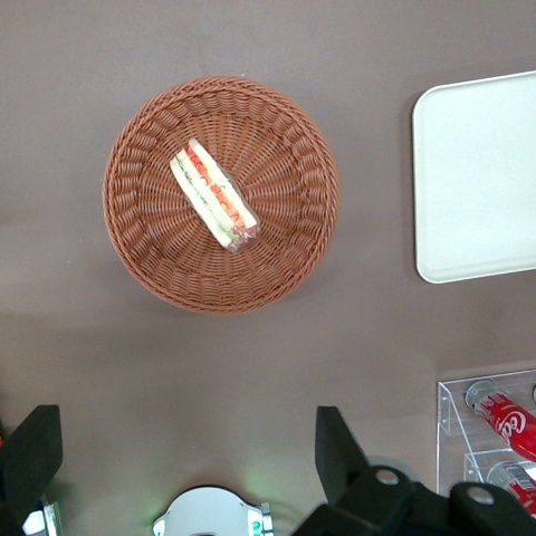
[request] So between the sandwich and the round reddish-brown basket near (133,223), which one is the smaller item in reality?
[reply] the sandwich
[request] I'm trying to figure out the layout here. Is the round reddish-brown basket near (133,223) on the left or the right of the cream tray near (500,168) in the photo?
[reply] left
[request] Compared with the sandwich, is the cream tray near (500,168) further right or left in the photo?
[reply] right
